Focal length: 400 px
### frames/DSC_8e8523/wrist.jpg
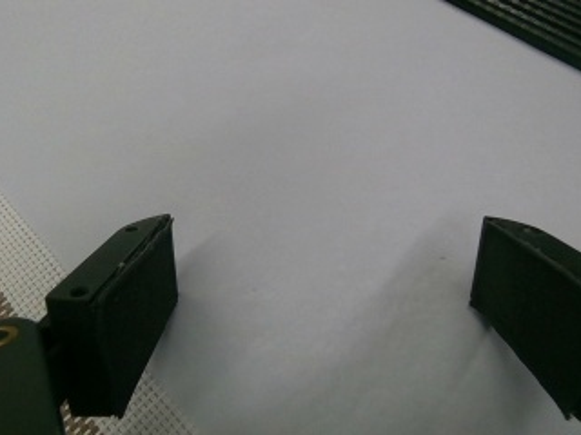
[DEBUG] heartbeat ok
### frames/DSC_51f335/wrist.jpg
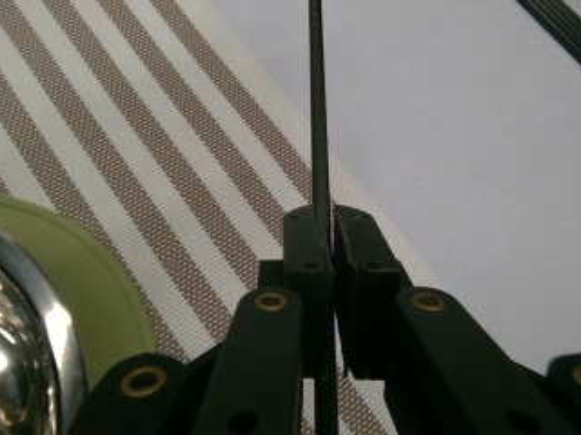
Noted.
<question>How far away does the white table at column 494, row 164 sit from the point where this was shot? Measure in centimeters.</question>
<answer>20.6 centimetres</answer>
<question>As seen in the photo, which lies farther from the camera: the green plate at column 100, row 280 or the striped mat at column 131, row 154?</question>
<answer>the striped mat</answer>
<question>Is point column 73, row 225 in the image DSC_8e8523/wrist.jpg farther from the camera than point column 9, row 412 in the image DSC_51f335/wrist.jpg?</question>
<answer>no</answer>
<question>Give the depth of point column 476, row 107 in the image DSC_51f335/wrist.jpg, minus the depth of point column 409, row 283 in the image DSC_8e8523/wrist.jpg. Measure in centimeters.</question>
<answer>11.4 centimetres</answer>
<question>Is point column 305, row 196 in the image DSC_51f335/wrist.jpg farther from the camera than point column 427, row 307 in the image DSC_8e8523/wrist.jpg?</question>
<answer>yes</answer>
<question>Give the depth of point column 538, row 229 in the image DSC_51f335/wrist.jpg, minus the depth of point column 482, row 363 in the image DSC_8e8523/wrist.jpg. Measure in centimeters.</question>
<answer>10.4 centimetres</answer>
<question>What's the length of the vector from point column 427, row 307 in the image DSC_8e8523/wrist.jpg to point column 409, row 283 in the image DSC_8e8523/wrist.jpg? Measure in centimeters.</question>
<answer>0.7 centimetres</answer>
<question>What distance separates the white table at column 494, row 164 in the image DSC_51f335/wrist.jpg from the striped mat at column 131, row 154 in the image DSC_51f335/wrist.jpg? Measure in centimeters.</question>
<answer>18.1 centimetres</answer>
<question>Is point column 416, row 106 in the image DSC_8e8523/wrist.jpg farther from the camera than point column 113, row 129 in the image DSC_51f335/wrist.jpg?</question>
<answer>no</answer>
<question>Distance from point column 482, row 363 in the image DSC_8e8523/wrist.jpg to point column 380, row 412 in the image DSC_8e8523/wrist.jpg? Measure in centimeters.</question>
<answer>2.7 centimetres</answer>
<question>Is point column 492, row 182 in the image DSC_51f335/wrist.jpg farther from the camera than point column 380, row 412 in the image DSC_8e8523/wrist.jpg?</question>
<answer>yes</answer>
